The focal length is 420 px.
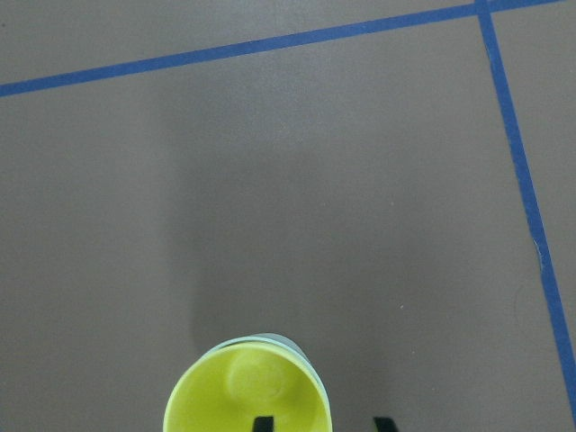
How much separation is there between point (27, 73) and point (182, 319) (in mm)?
234

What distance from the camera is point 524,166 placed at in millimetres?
303

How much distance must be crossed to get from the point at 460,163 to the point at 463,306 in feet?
0.339

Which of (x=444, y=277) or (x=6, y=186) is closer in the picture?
(x=444, y=277)

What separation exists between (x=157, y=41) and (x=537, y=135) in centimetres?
30.0

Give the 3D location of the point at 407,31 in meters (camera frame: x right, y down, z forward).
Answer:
(0.092, -0.143, 0.322)

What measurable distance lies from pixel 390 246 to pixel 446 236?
1.62 inches

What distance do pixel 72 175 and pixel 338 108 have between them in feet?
0.691

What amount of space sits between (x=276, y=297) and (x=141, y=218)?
117 mm

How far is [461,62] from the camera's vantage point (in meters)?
0.316

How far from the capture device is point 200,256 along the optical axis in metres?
0.306

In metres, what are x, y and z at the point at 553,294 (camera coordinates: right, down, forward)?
(0.185, 0.056, 0.290)

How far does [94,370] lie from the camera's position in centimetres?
29.8

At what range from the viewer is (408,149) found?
30.9cm

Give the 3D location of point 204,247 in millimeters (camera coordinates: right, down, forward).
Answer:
(-62, 24, 307)

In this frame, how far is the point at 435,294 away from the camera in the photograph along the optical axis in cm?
29.4

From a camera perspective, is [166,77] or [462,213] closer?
[462,213]

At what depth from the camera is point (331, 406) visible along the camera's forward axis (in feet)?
0.940

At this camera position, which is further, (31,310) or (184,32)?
(184,32)

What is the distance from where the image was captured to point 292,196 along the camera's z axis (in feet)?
1.013

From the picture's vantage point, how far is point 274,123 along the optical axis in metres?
0.317
